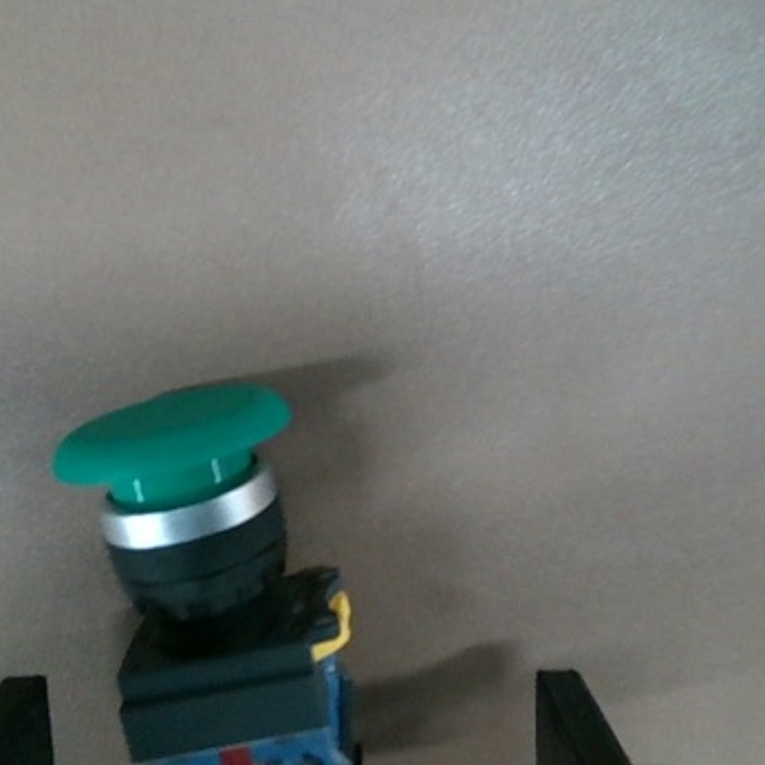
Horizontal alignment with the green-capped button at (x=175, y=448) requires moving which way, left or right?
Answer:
Left, as far as I can tell.
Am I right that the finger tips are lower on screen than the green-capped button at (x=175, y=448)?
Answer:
Yes.
